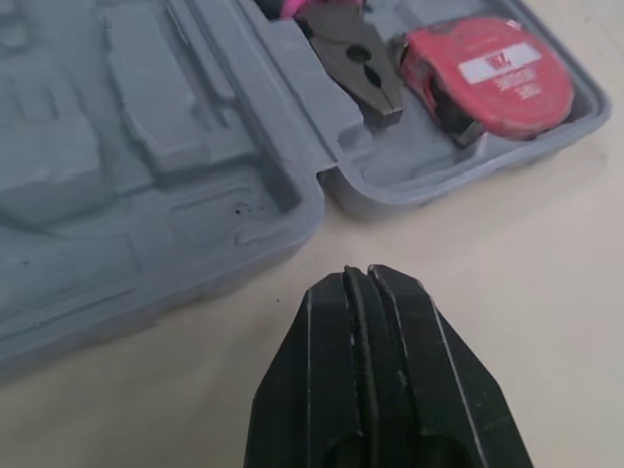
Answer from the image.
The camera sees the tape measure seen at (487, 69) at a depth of 159mm.
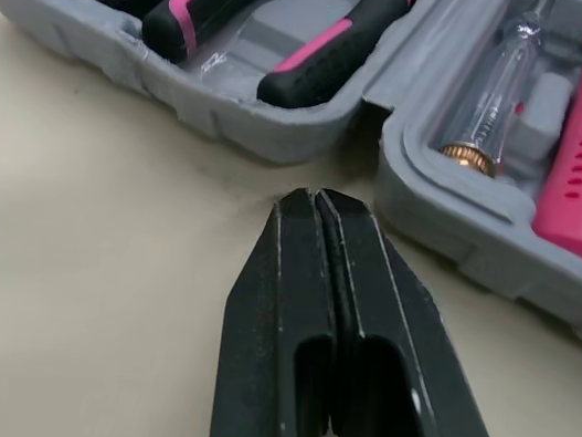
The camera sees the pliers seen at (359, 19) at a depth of 113mm.
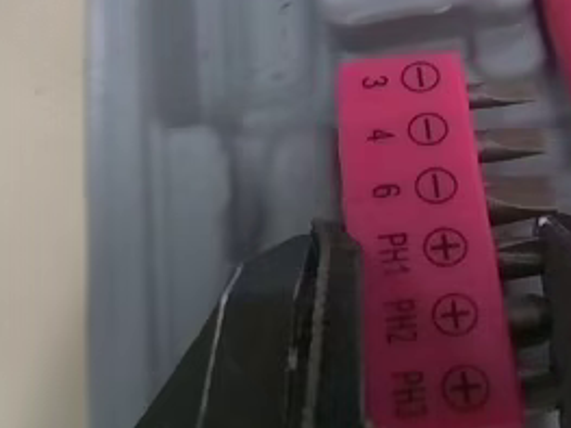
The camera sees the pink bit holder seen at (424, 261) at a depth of 100mm.
